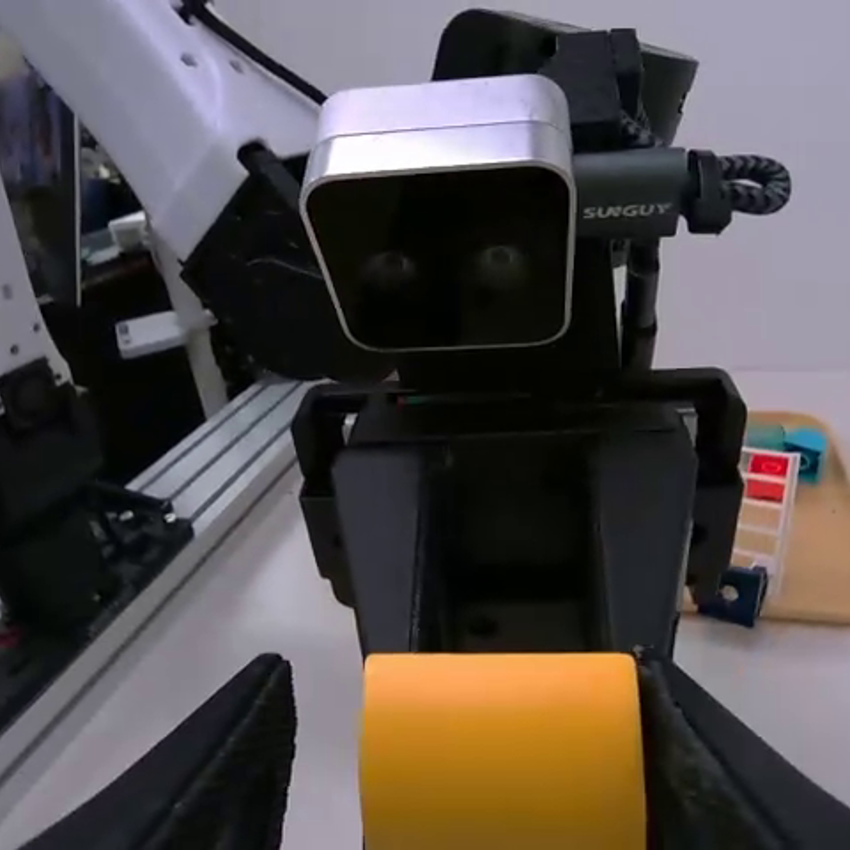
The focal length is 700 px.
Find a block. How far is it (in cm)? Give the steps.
Position in the image: (503, 753)
Opposite edges: (360, 751), (641, 751)
Apparent size = 641 - 360 = 281 px
Physical size ≈ 3.1 cm
Depth = focal length * physical size / apparent size = 700 * 3.1 / 281 = 7.7 cm
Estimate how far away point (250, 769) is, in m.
0.080
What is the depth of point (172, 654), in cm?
46.9
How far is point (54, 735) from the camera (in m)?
0.406
